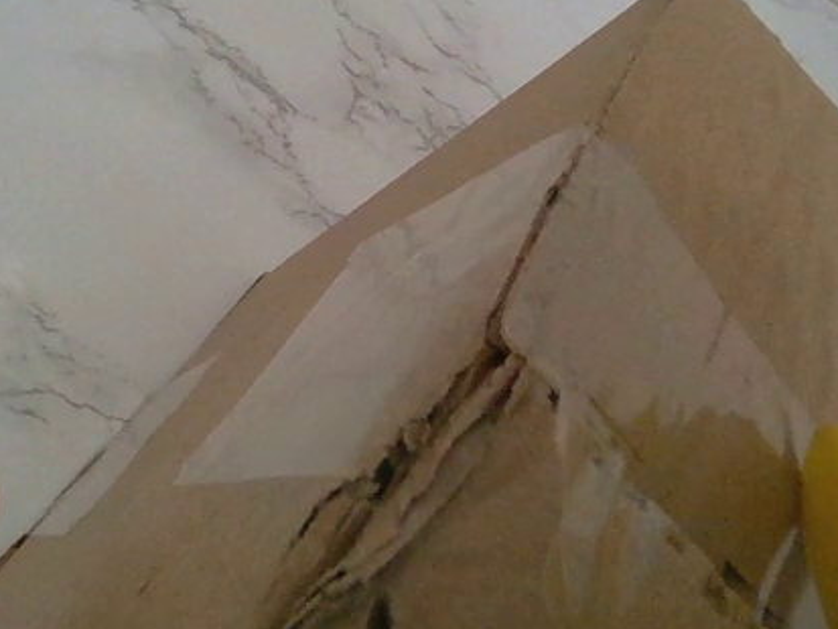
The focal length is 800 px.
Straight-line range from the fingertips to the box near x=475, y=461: 0.029 m.
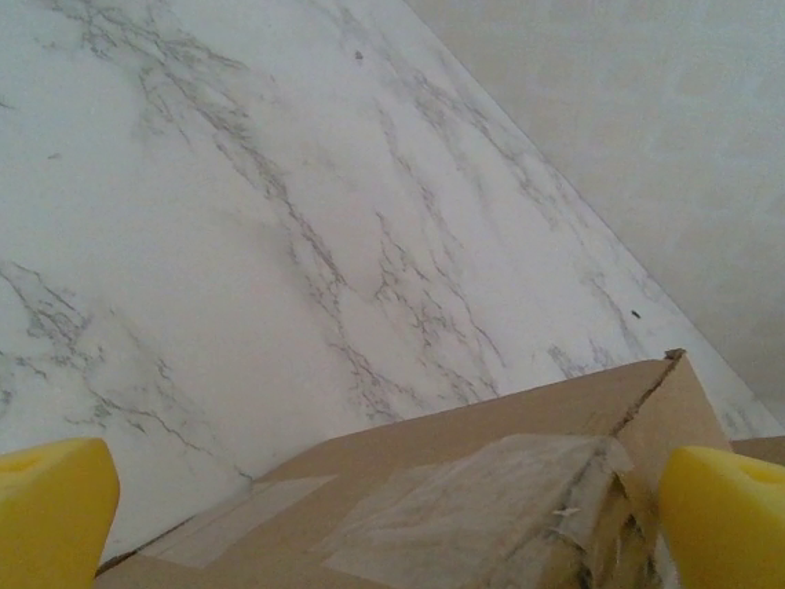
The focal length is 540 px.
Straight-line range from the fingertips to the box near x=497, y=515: 0.021 m.
